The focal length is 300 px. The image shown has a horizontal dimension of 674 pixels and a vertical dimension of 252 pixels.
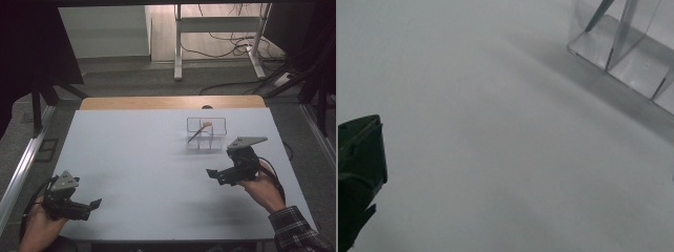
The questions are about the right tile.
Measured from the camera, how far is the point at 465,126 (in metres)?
0.232

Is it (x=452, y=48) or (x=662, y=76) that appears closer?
(x=662, y=76)

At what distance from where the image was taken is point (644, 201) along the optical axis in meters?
0.196

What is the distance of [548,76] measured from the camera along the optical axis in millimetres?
248

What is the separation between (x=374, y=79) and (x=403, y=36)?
0.180 feet

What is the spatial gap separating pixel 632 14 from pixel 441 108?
0.154 metres

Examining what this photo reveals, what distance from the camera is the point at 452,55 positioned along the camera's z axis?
0.268 m

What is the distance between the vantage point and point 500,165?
215mm

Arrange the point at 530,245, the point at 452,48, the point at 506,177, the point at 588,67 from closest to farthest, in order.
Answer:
the point at 530,245
the point at 506,177
the point at 588,67
the point at 452,48

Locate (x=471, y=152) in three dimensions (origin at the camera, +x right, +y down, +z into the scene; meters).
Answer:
(-0.025, 0.020, 0.221)

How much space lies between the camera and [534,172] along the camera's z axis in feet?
0.691

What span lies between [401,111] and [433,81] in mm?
37

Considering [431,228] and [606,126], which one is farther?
[606,126]

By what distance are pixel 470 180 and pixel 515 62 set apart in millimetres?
110

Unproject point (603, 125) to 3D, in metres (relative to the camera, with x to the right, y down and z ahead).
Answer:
(0.072, -0.001, 0.223)

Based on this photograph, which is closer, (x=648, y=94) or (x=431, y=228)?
(x=431, y=228)

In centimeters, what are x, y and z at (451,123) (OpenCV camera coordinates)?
(-4.3, -0.2, 23.4)

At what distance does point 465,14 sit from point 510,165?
6.51 inches

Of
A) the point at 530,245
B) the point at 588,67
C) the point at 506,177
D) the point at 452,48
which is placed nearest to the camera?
the point at 530,245

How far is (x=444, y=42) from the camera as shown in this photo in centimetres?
27.7

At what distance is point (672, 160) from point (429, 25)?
0.790 feet

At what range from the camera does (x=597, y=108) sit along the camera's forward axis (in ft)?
0.754

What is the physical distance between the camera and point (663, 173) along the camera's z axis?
0.666ft
